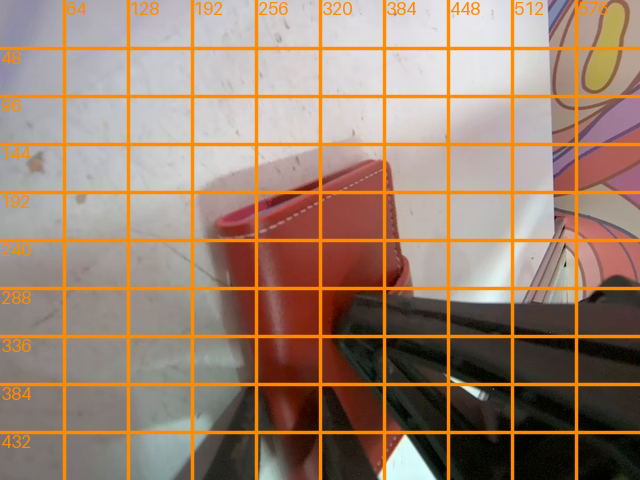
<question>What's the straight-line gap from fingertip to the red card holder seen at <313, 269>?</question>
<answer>The distance separating the red card holder seen at <313, 269> from the fingertips is 4 cm.</answer>
